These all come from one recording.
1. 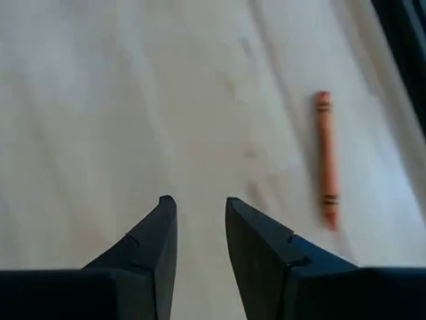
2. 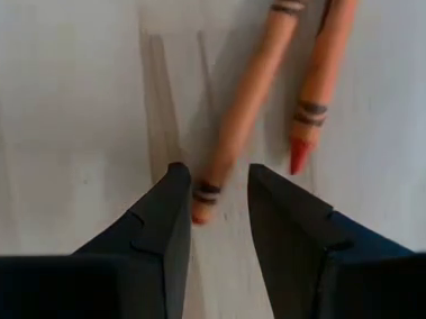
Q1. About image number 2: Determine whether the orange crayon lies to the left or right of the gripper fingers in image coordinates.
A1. Right.

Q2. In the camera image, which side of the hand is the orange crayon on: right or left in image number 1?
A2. Right.

